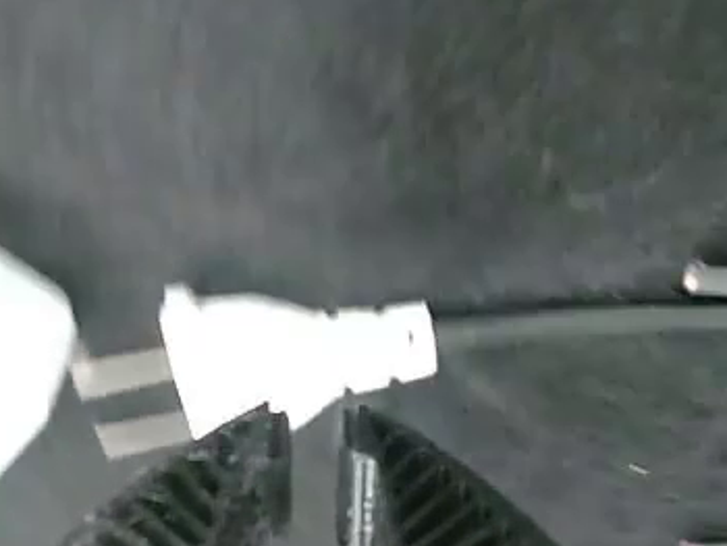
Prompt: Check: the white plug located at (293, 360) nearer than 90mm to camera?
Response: No

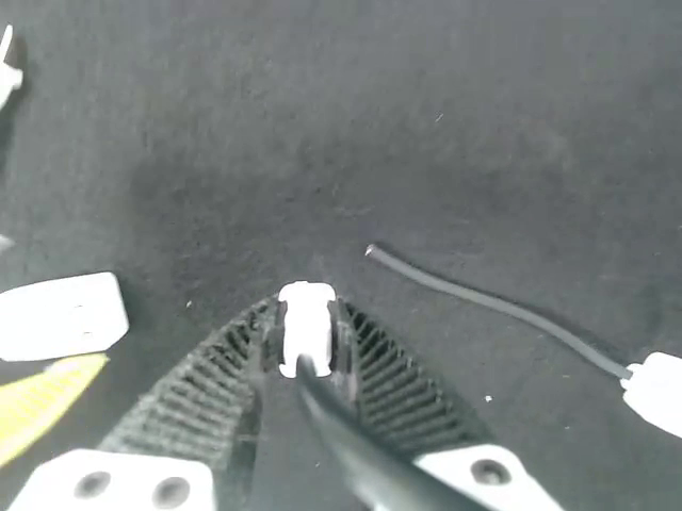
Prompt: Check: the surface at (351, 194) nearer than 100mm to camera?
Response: No

